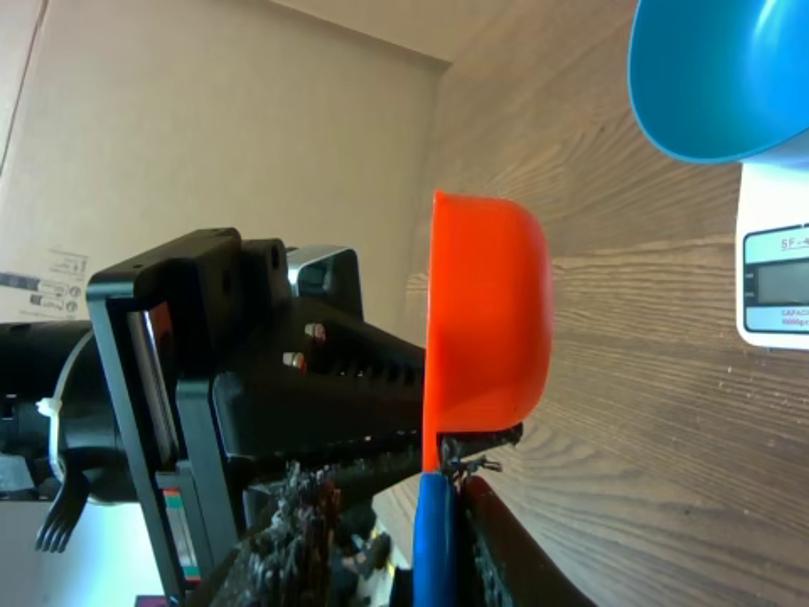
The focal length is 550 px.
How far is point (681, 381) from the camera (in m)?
0.36
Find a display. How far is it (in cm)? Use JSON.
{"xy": [804, 280], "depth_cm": 27.4}
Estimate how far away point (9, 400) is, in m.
0.14
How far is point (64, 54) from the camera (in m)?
0.76
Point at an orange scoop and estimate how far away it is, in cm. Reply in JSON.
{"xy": [491, 277], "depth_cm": 11.9}
